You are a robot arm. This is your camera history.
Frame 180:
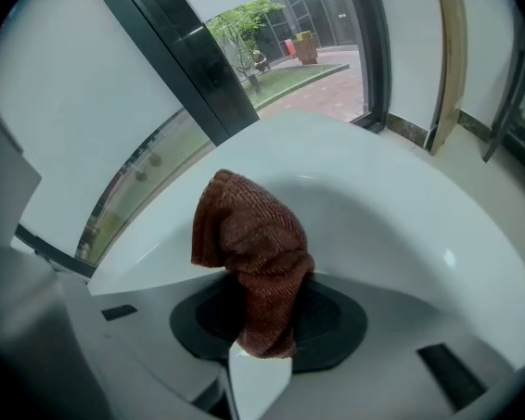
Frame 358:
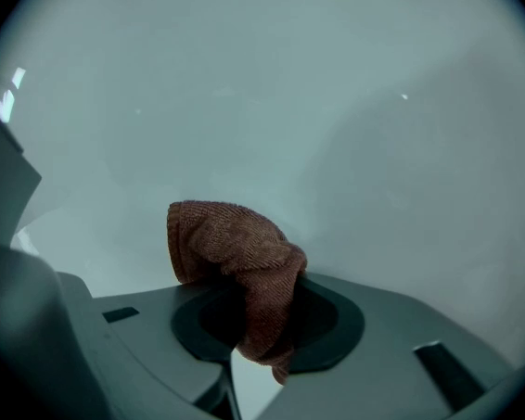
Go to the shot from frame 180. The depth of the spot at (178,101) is 363 millimetres.
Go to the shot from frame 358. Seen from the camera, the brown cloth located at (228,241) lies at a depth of 83 millimetres.
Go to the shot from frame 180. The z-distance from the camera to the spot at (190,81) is 306 millimetres.
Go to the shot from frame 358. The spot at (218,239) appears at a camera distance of 83 millimetres.
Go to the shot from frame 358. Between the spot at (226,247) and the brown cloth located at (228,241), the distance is 4 millimetres.
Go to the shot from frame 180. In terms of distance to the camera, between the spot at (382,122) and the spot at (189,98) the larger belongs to the spot at (382,122).
